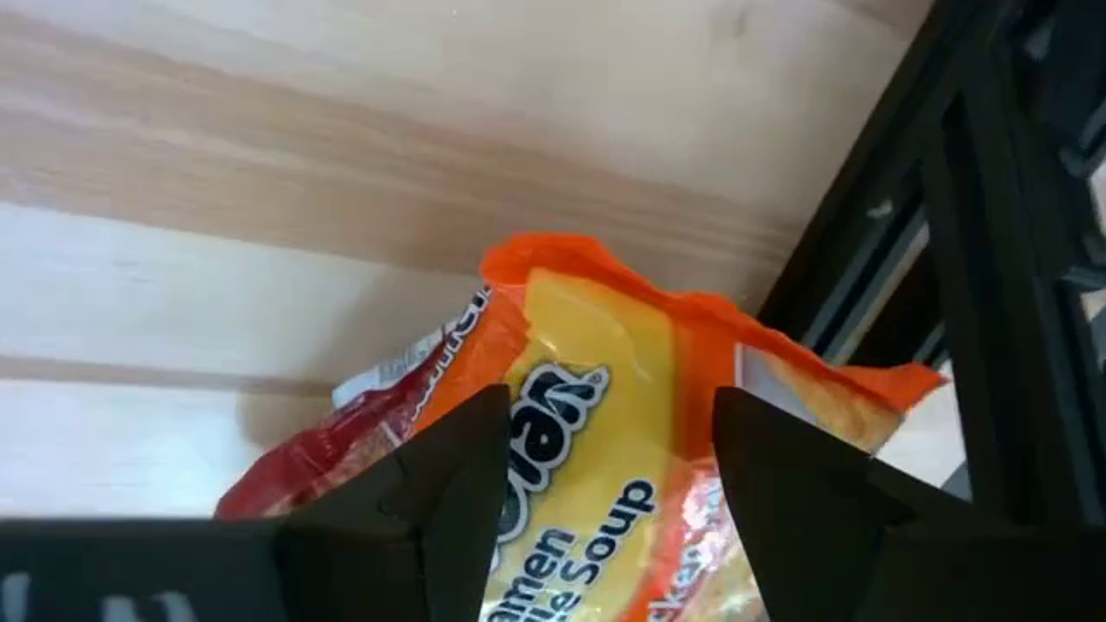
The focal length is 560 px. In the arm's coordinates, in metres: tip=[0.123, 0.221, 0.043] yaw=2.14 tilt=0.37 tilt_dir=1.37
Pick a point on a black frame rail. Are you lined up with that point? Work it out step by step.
Black frame rail: pixel (899, 260)
Going straight down, the gripper lands at: (624, 408)
Offset right in the picture ≈ 0.105 m
Offset up in the picture ≈ -0.007 m (measured parallel to the ground, though from here the point appears above the landing spot)
Picture right, in the arm's axes = (cos(yaw), sin(yaw)) = (cos(2.14), sin(2.14)) = (-0.539, 0.842)
Picture up, in the arm's axes = (-sin(yaw), cos(yaw)) = (-0.842, -0.539)
Move = offset right · picture right + offset up · picture up = 0.105 · (-0.539, 0.842) + (-0.007) · (-0.842, -0.539) = (-0.051, 0.092) m
New position = tip + move = (0.123, 0.221) + (-0.051, 0.092) = (0.072, 0.313) m
Distance to move = √((-0.051)² + 0.092²) = 0.105 m
Lined up (within 0.02 m)? 0.105 ≥ 0.02, so no
